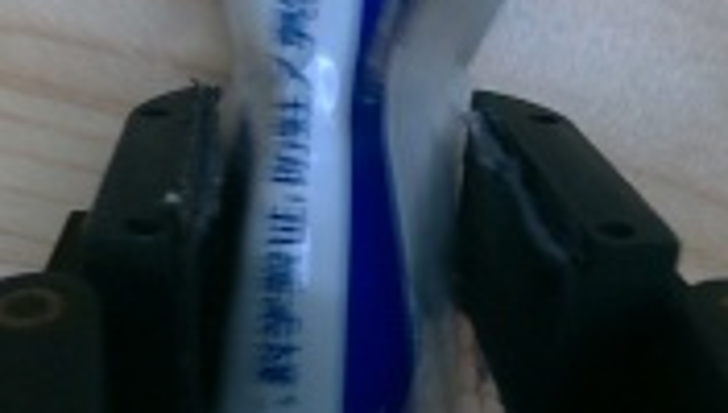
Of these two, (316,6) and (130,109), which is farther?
(130,109)

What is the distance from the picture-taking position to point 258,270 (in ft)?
0.267

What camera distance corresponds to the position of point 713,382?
2.67 inches

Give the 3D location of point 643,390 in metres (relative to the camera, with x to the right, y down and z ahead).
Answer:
(0.023, 0.015, 0.079)

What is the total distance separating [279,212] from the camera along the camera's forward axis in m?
0.082

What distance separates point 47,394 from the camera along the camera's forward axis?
60 millimetres

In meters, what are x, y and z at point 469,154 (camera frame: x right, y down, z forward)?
(0.010, -0.005, 0.091)

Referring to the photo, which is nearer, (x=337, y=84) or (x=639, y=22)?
(x=337, y=84)

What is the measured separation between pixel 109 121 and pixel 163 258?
0.143 ft

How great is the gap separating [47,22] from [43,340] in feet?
0.181

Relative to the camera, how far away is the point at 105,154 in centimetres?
10.9

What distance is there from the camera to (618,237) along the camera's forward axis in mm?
76

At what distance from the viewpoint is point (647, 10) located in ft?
0.404

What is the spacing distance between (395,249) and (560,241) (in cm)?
1.5

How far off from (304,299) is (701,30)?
0.243 ft

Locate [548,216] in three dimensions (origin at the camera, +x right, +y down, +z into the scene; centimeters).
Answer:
(1.6, 0.1, 8.0)

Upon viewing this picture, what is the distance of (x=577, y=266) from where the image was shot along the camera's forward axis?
7.5cm

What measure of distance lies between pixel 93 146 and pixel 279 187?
0.037 meters

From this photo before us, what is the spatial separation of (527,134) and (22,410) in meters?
0.053

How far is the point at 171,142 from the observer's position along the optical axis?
0.270 ft
